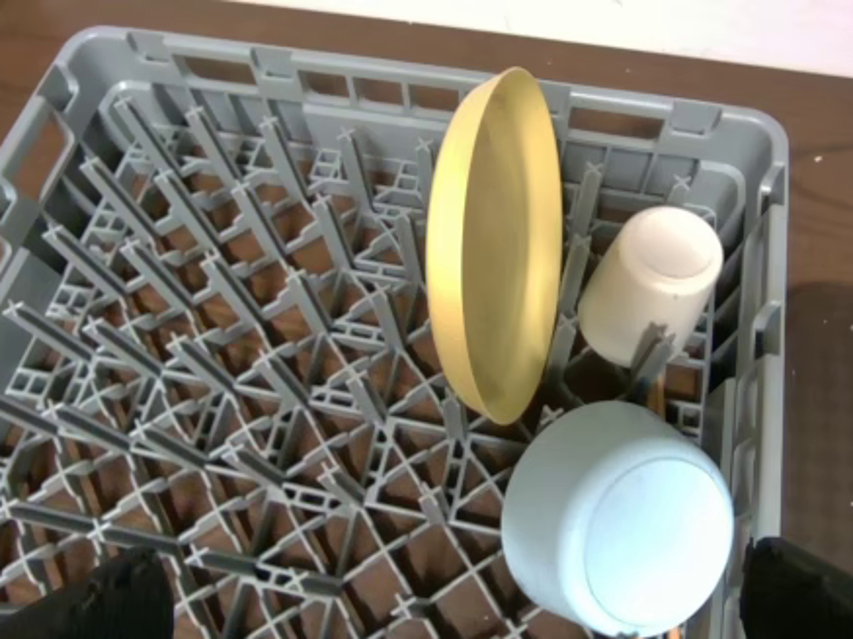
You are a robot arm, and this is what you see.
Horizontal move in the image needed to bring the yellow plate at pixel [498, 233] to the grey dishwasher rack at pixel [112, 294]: left.
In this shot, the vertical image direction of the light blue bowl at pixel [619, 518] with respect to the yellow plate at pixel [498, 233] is down.
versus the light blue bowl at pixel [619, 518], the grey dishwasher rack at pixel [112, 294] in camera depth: farther
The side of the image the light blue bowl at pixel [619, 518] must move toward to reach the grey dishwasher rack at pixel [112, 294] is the left.
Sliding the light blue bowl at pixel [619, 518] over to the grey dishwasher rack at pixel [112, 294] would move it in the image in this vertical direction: up.
